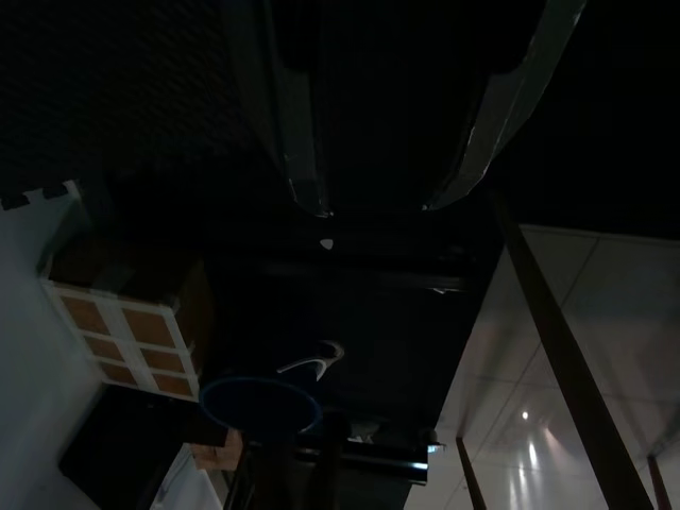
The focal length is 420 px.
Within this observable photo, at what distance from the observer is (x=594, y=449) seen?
0.524m

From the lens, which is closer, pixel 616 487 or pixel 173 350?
pixel 616 487

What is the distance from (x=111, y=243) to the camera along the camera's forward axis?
0.877 metres

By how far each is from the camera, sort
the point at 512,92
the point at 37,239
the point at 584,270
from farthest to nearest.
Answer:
the point at 584,270 → the point at 37,239 → the point at 512,92

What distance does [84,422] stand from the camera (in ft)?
3.270

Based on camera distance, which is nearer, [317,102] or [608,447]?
[317,102]

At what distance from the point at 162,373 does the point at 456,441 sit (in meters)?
1.105

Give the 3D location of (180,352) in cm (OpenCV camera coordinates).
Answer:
(-32.3, 18.6, 85.6)

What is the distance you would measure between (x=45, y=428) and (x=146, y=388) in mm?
204

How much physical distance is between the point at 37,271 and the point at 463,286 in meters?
0.862

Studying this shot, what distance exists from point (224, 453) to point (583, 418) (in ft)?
3.731

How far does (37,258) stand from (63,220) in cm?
9.2

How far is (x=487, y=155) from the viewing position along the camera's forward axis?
3.14 inches

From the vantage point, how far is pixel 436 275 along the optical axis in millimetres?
904

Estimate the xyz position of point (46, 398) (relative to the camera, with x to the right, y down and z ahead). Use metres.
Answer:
(-0.615, 0.291, 0.880)

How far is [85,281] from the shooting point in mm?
802

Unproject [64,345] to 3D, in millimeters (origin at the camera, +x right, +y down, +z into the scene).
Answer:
(-594, 185, 907)

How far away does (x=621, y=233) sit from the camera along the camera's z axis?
898 millimetres

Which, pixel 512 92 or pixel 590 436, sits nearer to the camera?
pixel 512 92

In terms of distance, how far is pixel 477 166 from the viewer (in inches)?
3.24

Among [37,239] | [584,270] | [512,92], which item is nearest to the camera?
[512,92]

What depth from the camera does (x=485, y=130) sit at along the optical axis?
0.239 ft
